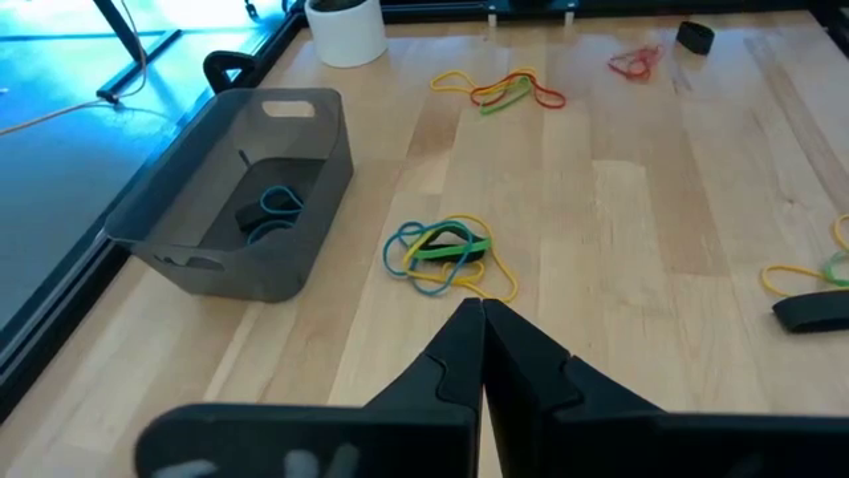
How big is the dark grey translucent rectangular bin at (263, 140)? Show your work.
Actual size: about 21.7 cm
Edges: (181, 286), (323, 89)
Size in the image = sqrt((323 - 181)^2 + (286 - 89)^2) = 243 px
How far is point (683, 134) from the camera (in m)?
0.433
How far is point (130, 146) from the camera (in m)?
2.131
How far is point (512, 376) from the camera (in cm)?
7.4
